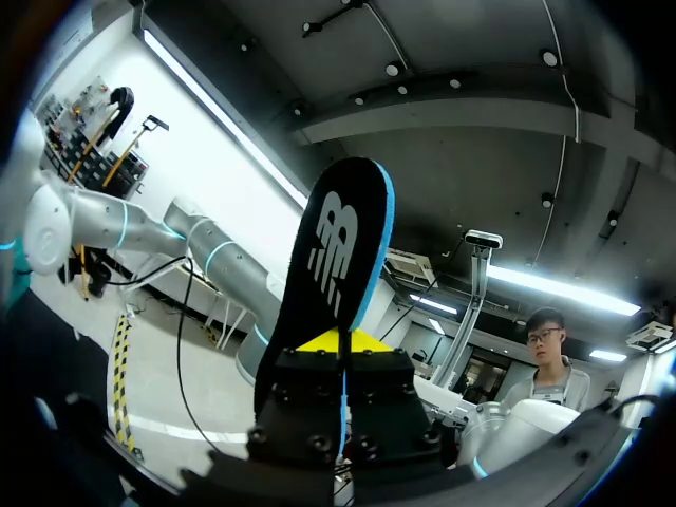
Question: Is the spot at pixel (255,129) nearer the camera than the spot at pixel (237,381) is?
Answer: No

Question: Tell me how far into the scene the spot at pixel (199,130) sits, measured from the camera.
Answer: 2.22 metres

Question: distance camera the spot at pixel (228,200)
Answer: 2.76 metres

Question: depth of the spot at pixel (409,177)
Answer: 2.89 metres

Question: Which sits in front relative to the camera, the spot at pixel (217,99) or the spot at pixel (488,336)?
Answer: The spot at pixel (217,99)

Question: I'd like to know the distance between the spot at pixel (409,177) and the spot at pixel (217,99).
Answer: 2.81 metres

